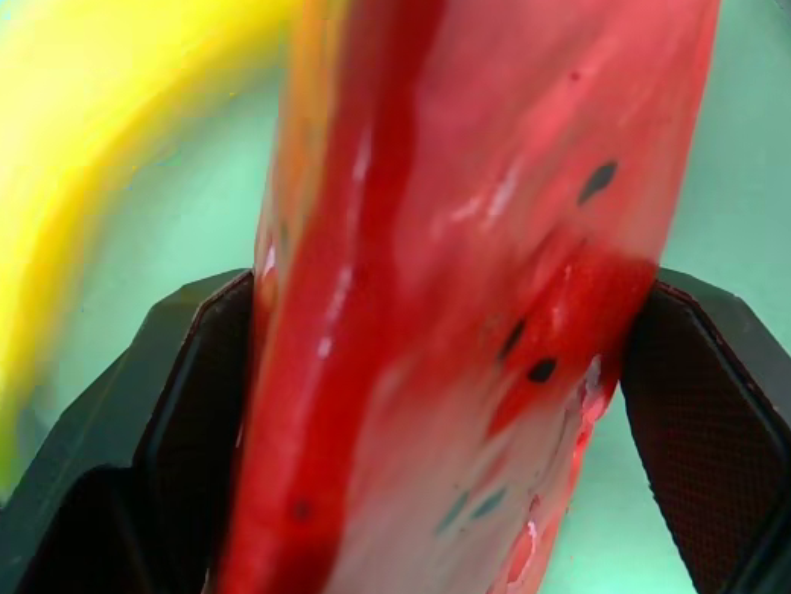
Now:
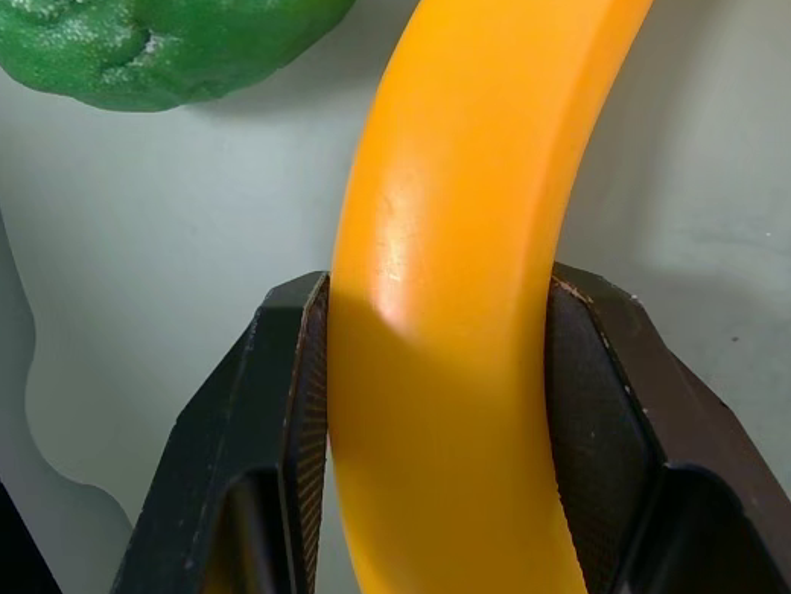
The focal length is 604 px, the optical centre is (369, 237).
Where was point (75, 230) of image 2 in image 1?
out of view
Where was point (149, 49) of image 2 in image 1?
out of view
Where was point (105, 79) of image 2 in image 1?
out of view
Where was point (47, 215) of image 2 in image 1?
out of view
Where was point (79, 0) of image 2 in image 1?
out of view
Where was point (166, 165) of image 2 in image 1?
out of view
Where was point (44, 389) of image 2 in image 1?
out of view
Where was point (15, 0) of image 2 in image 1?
out of view
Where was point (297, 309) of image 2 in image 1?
on the gripper
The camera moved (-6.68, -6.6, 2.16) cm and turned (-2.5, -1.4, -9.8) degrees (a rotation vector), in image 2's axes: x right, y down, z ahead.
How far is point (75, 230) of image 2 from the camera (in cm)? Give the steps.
Match in image 1: out of view, so can't triangulate
Estimated depth ≈ 13.1 cm
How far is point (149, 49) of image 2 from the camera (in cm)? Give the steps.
Match in image 1: out of view, so can't triangulate
Estimated depth ≈ 9.1 cm
